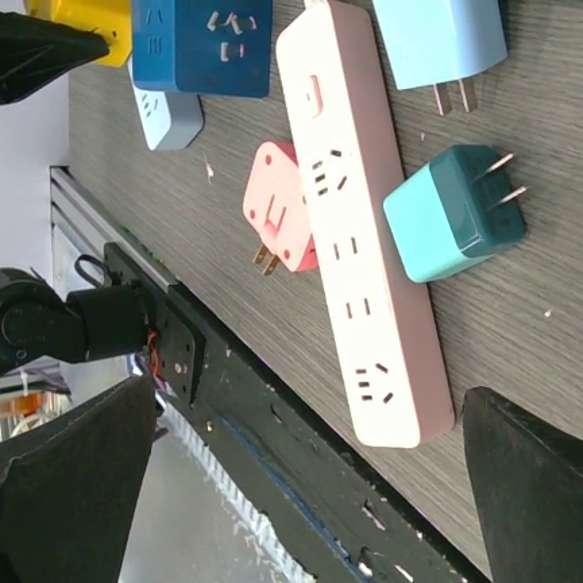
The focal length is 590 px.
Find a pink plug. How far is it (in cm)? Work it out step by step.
Position in the image: (274, 199)
Opposite edges: (262, 144), (287, 267)
Span in pixels = sqrt((287 - 262)^2 + (267 - 144)^2) = 126 px
True span: about 7.0 cm
Distance = focal length * true span / span in pixels = 590 * 7.0 / 126 = 32.8 cm
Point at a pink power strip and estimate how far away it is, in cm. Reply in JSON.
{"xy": [389, 350], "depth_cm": 25.6}
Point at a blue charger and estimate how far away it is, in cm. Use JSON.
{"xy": [203, 39], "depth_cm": 30.6}
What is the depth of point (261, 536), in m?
0.432
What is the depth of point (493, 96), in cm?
22.6
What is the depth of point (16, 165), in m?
0.695
